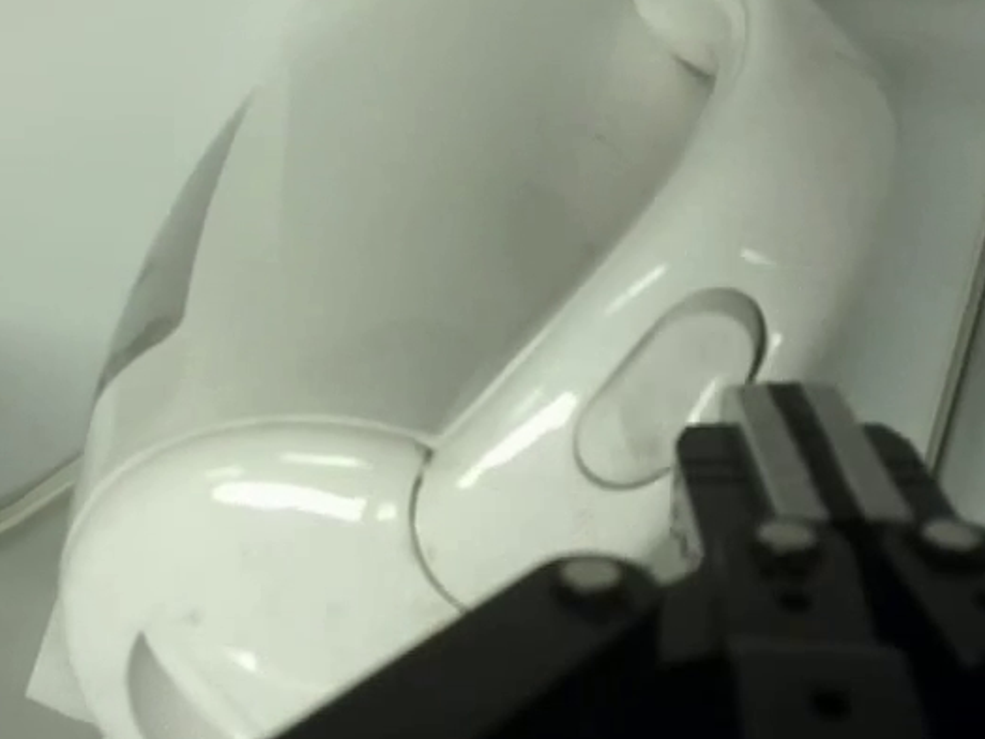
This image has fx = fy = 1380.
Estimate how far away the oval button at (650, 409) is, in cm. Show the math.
True size ≈ 3.3 cm
Opposite edges: (591, 477), (746, 300)
Size in pixels = √((746 - 591)² + (477 - 300)²) = 235 px
Depth = focal length × true size / size in pixels = 1380 × 3.3 / 235 = 19.4 cm
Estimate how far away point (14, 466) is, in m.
0.513
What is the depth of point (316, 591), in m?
0.206
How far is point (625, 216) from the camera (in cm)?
25.0
